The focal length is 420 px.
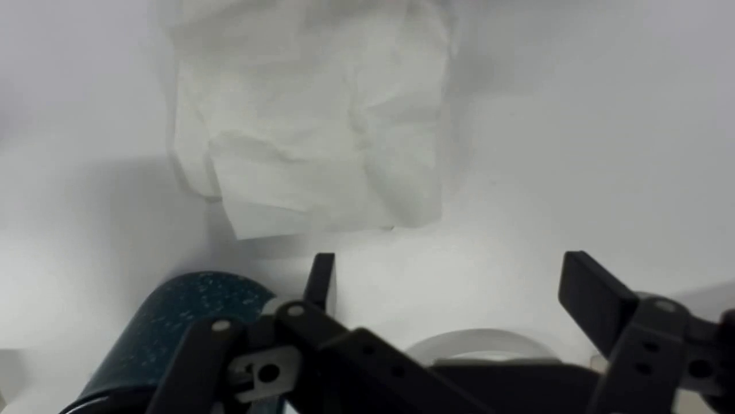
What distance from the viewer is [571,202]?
0.241 metres

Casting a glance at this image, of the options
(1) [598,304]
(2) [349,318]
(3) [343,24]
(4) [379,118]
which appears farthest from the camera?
(2) [349,318]

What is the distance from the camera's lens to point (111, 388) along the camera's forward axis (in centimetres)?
16.6

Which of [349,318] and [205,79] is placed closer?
[205,79]

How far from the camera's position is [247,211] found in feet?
0.762

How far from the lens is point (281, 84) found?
0.666 feet

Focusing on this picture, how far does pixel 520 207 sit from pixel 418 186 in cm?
6.5

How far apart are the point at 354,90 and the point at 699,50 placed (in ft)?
0.559

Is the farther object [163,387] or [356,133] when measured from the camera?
[356,133]

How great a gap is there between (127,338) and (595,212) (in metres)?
0.259

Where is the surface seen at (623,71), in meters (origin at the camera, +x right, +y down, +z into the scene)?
(0.126, -0.068, 0.210)

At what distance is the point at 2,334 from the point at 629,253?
39.1 centimetres

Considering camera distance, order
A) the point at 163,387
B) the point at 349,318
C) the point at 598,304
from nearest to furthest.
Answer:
1. the point at 163,387
2. the point at 598,304
3. the point at 349,318

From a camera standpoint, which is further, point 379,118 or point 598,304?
point 379,118

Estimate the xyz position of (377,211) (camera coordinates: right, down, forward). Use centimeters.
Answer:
(0.4, 0.1, 23.1)

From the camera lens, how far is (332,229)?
0.240 m

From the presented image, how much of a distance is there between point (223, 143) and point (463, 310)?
0.177 meters

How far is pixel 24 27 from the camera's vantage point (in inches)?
7.35

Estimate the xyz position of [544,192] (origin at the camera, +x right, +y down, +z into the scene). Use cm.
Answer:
(9.9, -1.0, 23.8)

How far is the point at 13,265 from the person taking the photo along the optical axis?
240mm

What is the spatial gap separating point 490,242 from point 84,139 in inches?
8.83

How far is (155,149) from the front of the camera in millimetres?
214

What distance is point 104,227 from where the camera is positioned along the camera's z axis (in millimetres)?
232
